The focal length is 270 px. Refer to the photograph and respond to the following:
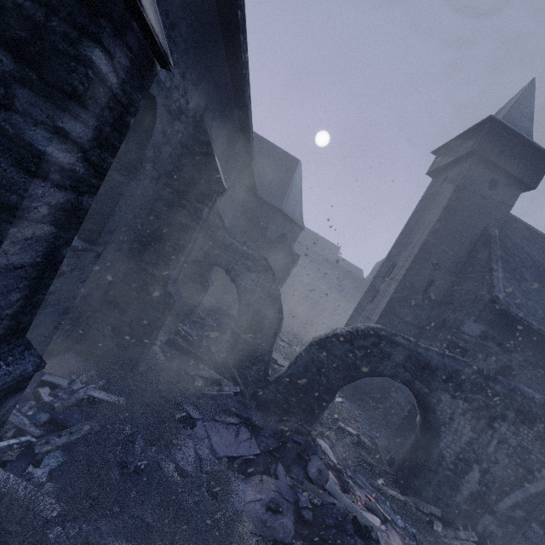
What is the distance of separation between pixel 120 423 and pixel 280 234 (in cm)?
1696

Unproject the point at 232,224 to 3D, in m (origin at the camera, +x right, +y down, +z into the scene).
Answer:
(-2.48, -2.95, 16.69)

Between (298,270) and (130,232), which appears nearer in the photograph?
(130,232)

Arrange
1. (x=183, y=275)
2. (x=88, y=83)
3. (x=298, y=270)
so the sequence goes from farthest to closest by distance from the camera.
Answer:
(x=298, y=270), (x=183, y=275), (x=88, y=83)

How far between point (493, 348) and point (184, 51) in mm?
14379

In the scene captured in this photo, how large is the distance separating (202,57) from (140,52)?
3.51 meters

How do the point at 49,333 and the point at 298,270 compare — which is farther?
the point at 298,270

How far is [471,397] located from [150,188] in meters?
9.57

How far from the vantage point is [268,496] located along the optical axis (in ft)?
15.8

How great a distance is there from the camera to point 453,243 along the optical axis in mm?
13641

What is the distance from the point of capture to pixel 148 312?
6145mm

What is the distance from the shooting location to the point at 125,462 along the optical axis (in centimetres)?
423

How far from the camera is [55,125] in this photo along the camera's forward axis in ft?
5.78

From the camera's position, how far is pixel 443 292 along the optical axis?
13.7m

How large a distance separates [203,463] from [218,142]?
755 cm

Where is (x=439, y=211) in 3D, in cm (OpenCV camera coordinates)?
(841, -306, 1370)

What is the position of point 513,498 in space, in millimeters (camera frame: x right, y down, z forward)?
(6555, 6138, 7398)

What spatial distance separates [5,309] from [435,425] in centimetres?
923

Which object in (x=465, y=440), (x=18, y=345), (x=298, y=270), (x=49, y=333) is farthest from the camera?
(x=298, y=270)

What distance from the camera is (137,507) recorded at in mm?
3502

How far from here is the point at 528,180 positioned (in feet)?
44.3

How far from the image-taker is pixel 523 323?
37.1 feet

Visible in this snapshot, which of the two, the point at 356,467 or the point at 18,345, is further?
the point at 356,467
